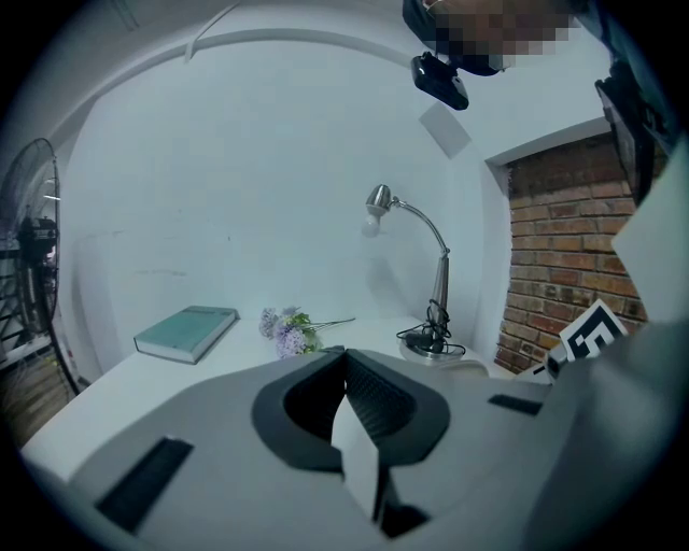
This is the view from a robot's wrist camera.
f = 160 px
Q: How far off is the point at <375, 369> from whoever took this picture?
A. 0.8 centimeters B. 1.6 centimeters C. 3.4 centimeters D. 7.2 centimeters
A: D
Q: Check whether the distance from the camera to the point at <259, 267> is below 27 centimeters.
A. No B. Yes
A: A
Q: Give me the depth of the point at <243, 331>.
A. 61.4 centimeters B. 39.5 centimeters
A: B
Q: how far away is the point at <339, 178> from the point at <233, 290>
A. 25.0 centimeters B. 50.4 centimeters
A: B
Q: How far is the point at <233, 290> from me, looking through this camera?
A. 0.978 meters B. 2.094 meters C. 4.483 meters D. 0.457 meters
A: D
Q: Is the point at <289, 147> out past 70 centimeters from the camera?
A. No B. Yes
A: A
